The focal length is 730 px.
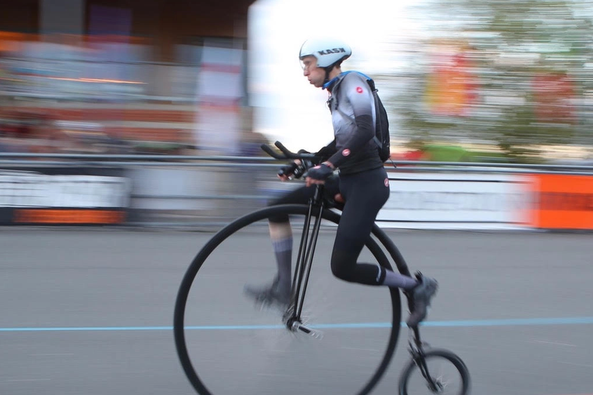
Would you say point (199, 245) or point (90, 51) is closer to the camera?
point (199, 245)

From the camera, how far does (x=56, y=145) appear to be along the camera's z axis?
41.0 ft

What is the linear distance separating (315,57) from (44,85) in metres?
11.6

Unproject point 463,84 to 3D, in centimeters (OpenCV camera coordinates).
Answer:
(428, -288, 1879)

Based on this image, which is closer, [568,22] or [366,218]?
[366,218]

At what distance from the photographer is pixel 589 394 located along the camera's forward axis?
4386 mm

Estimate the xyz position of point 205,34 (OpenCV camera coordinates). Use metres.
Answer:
(-2.18, -3.90, 17.52)

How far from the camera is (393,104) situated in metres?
18.7

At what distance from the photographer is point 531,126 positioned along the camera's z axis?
1879cm

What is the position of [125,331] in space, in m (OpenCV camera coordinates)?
(-1.26, 0.98, 5.37)

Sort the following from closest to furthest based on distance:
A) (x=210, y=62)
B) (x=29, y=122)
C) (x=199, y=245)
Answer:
1. (x=199, y=245)
2. (x=29, y=122)
3. (x=210, y=62)

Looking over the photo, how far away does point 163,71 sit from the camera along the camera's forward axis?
1628 cm

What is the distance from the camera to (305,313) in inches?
154

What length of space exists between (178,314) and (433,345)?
2344mm

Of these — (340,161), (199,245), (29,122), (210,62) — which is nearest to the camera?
(340,161)

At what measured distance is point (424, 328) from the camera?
5664mm

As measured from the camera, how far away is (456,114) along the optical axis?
60.8 feet

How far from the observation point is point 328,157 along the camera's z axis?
3.82m

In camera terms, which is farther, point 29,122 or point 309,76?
point 29,122

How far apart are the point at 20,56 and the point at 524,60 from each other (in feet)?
40.2

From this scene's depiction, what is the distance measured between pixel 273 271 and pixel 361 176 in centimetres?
93

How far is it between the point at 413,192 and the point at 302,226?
21.4 ft

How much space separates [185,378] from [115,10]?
45.7ft
